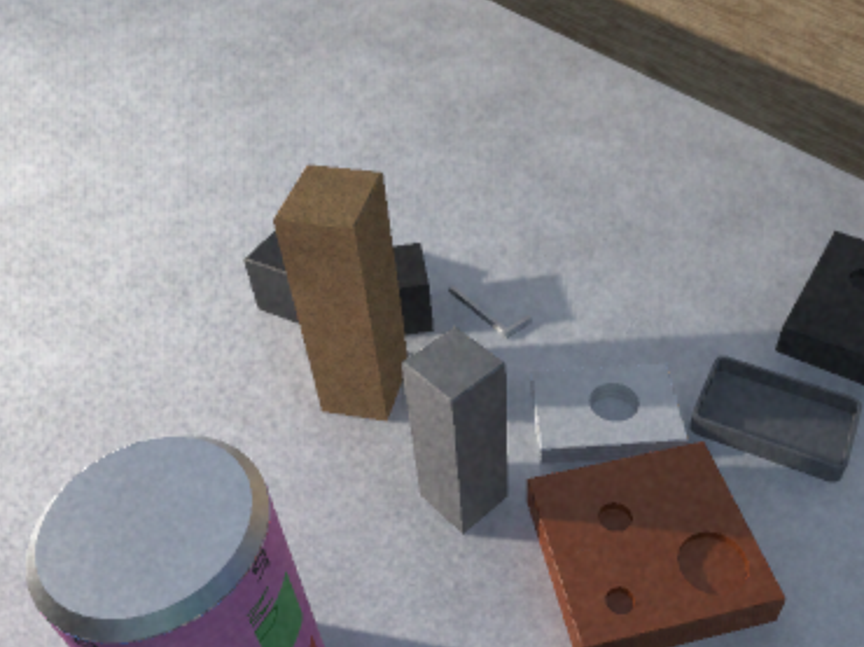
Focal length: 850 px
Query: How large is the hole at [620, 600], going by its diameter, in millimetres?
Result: ~11 millimetres
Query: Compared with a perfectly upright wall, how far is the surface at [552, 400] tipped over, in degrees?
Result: ~90°
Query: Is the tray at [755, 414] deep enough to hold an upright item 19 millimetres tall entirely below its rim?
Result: no
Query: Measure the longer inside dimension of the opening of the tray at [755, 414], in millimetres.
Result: ~67 millimetres
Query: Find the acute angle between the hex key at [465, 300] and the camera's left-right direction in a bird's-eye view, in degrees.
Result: ~52°
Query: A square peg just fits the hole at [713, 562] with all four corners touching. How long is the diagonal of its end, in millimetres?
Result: ~28 millimetres
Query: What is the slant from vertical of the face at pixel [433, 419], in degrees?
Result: ~0°
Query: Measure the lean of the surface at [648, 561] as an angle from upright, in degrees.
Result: ~90°
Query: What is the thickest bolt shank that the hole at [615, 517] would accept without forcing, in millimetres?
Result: ~14 millimetres
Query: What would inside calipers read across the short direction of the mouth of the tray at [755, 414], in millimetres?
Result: ~42 millimetres
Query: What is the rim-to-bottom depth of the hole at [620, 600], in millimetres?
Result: ~5 millimetres
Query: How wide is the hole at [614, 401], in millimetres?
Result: ~24 millimetres
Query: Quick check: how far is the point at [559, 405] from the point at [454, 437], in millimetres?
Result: ~96 millimetres
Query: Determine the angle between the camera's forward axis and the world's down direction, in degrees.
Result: ~46°
